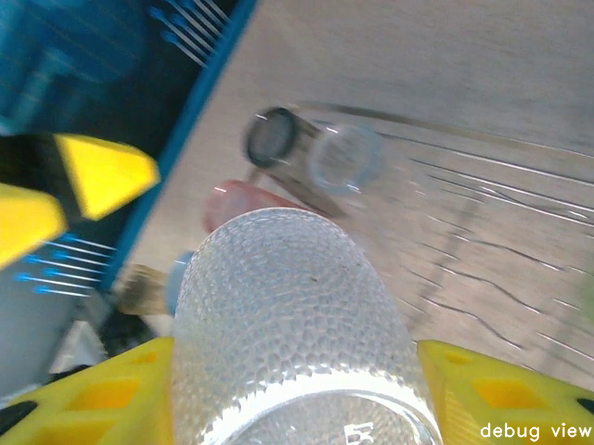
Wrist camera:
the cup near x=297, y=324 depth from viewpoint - 7.3 cm
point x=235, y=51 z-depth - 71.2 cm
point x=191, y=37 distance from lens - 72.2 cm
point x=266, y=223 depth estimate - 10.8 cm
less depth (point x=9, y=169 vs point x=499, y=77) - Point x=9, y=169
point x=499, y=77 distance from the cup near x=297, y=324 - 44.1 cm
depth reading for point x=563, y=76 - 36.7 cm
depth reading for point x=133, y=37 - 64.7 cm
